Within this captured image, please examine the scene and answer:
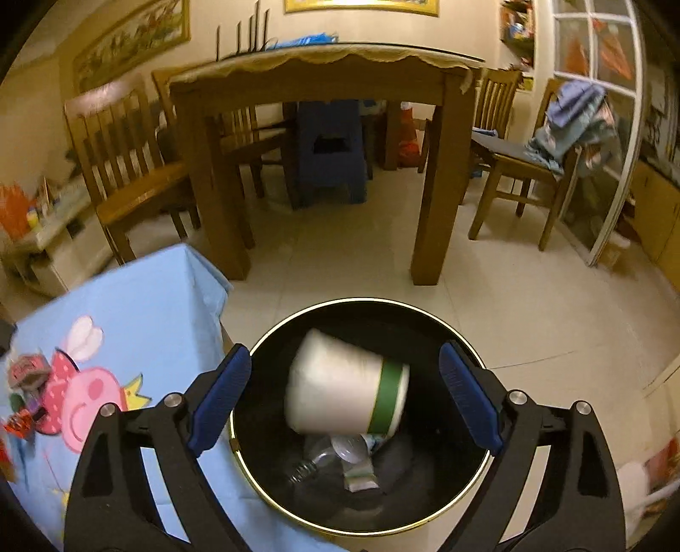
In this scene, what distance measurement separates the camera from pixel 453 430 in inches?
9.39

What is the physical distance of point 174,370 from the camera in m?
0.189

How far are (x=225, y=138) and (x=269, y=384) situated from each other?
1.282m

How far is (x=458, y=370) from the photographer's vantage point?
3.51 inches

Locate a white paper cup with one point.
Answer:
(344, 392)

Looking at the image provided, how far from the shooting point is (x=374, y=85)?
1.653ft

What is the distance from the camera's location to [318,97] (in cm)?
53.2

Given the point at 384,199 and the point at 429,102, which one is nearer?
the point at 429,102

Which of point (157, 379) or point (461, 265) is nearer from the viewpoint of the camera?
point (157, 379)

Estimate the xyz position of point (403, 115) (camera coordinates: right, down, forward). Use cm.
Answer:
(44.0, -115.8, 164.1)

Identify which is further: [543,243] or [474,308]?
[543,243]

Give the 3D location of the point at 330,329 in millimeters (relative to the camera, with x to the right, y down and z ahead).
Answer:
(-16, 67, 304)

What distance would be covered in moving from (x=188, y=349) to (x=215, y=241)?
71.6 cm

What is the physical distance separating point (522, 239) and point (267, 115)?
194.2 centimetres

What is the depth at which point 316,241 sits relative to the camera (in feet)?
3.835

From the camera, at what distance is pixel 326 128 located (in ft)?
3.775

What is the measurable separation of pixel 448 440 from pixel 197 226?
56.74 inches

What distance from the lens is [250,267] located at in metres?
1.045
